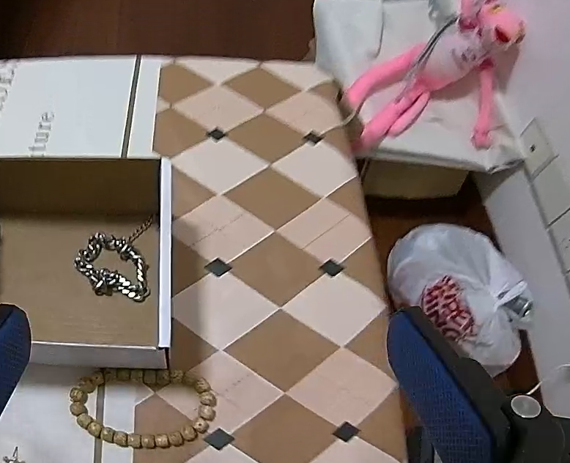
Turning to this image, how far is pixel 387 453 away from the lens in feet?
0.912

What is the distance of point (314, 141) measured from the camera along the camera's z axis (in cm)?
38.7

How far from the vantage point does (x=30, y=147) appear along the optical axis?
12.83 inches

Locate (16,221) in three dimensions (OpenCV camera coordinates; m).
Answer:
(-0.197, -0.004, 0.293)

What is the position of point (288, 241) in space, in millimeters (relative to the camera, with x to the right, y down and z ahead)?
(3, 7, 337)

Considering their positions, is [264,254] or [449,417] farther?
[264,254]

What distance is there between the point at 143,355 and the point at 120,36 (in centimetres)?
103.3

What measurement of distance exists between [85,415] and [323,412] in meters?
0.152

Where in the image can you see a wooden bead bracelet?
(138, 407)

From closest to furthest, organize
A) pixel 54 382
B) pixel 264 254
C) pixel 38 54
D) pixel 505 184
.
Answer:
pixel 54 382 → pixel 264 254 → pixel 505 184 → pixel 38 54

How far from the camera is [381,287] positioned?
337 mm

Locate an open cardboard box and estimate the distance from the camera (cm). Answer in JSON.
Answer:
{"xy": [40, 296], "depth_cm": 27.5}

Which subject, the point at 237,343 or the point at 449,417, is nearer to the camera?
the point at 449,417

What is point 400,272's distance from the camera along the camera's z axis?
2.525 ft

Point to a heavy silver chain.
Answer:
(114, 269)

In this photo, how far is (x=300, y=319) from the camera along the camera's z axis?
312mm

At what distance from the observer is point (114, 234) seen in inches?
12.09

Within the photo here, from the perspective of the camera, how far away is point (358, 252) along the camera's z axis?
1.131 ft

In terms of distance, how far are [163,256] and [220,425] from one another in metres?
0.117

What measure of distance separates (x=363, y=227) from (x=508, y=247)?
58.6 cm
